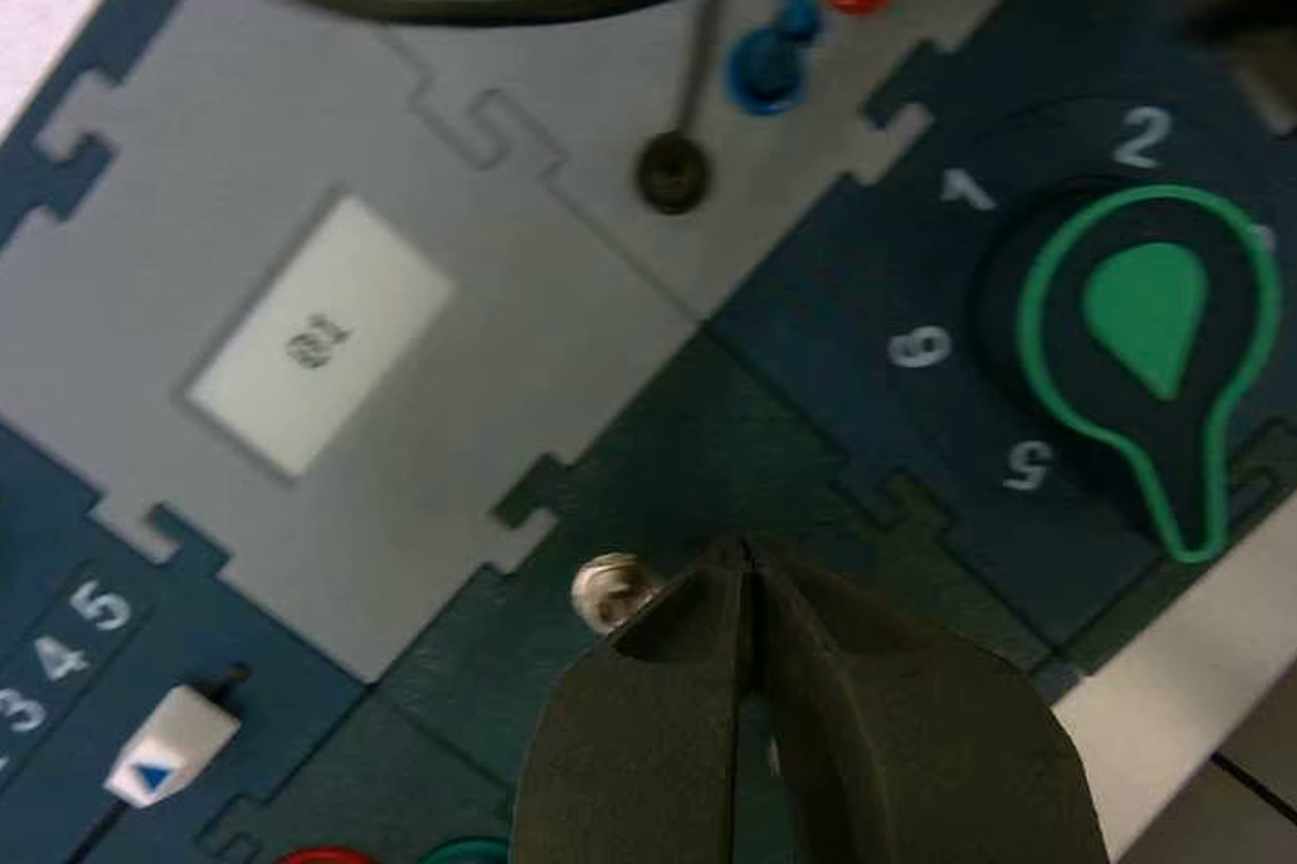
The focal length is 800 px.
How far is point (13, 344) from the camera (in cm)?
14.1
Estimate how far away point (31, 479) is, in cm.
14.7
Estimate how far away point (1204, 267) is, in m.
0.125
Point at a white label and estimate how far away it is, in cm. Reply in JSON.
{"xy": [358, 293], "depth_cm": 14.2}
